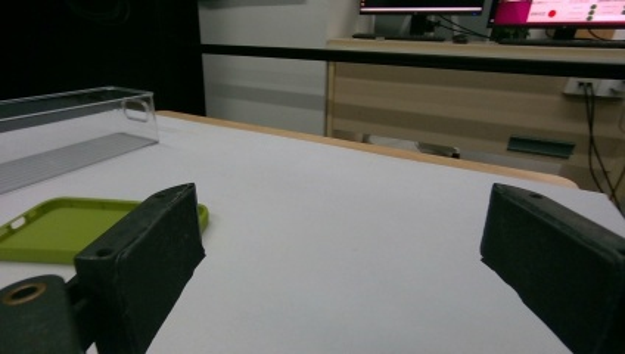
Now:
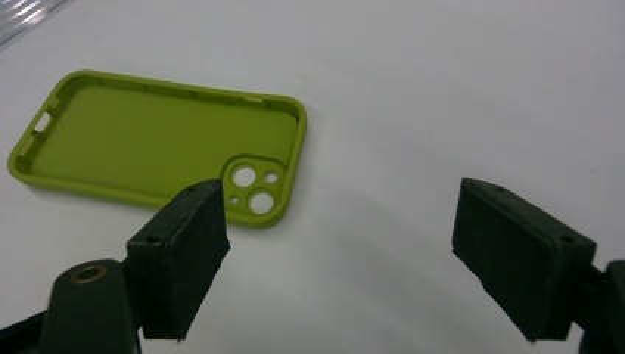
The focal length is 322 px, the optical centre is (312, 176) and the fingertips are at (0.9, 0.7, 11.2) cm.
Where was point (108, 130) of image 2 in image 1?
[67, 227]
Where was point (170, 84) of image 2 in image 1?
[122, 202]
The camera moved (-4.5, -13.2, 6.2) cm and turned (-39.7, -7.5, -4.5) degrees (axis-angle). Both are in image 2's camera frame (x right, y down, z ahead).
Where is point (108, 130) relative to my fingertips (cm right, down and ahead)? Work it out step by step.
Match in image 1: (67, 227)
Lens distortion: small
With the camera's turn undone = (67, 227) rotated by (39.7, 7.5, 4.5) degrees = (102, -30)
Parallax in y = -30 - 130 = -160 px
Pixels from centre = -30 - 176 = -206 px
Depth = (focal length × move down - pixels from centre × move ahead) / parallax = (322 × (-13.2) - (-206) × 6.2) / (-160) = (-4250.4 - (-1277.2)) / (-160) = -2973.2 / (-160) = 18.6 cm
Right of the camera = (x - centre x) × depth / focal length = (108 - 312) × 18.6 / 322 = -11.8 cm
Down from the camera = (y - centre y) × depth / focal length = (130 - 176) × 18.6 / 322 = -2.7 cm
From the fingertips = (right, down, depth) - fingertips = (-11.8, -2.7, 18.6) - (0.9, 0.7, 11.2) = (-12.7, -3.4, 7.4) cm
Between the fingers? no
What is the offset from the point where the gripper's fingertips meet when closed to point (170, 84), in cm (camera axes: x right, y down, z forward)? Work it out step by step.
Match in image 1: (122, 202)
Lens distortion: small
With the camera's turn undone = (122, 202) rotated by (39.7, 7.5, 4.5) degrees = (149, -60)
Parallax in y = -60 - 84 = -144 px
Pixels from centre = -60 - 176 = -236 px
Depth = (focal length × move down - pixels from centre × move ahead) / parallax = (322 × (-13.2) - (-236) × 6.2) / (-144) = (-4250.4 - (-1463.2)) / (-144) = -2787.2 / (-144) = 19.4 cm
Right of the camera = (x - centre x) × depth / focal length = (170 - 312) × 19.4 / 322 = -8.6 cm
Down from the camera = (y - centre y) × depth / focal length = (84 - 176) × 19.4 / 322 = -5.5 cm
From the fingertips = (right, down, depth) - fingertips = (-8.6, -5.5, 19.4) - (0.9, 0.7, 11.2) = (-9.5, -6.2, 8.2) cm
Between the fingers? no
